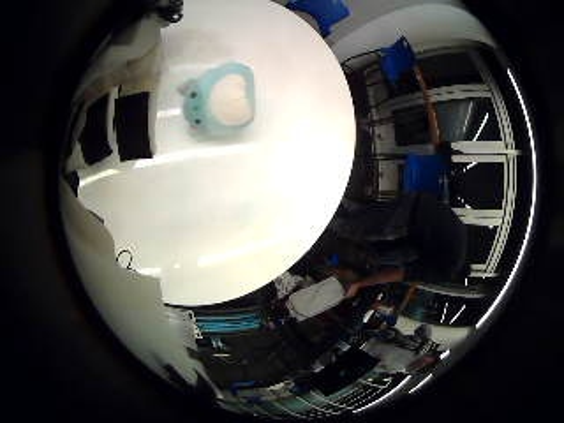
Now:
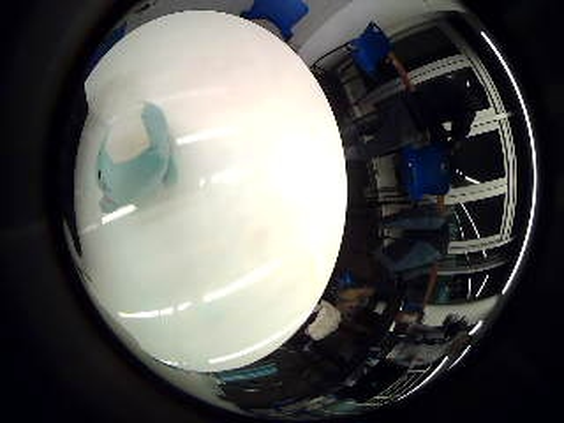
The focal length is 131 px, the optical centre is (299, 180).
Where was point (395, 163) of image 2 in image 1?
[400, 170]
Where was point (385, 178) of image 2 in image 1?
[387, 183]
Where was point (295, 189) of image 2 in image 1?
[320, 145]
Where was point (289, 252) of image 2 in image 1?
[309, 185]
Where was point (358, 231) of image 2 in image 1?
[352, 224]
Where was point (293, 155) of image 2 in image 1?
[322, 124]
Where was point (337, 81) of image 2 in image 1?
[362, 83]
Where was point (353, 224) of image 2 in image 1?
[349, 216]
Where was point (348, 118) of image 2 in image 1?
[364, 119]
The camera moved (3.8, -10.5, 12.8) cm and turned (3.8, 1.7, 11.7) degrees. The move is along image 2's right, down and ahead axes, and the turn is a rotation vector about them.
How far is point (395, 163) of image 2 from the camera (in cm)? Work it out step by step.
Match in image 1: (400, 170)
Lens distortion: too large to triangulate
Depth by eye ≈ 227.4 cm
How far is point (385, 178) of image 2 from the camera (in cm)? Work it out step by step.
Match in image 1: (387, 183)
Lens distortion: too large to triangulate
Depth by eye ≈ 217.3 cm
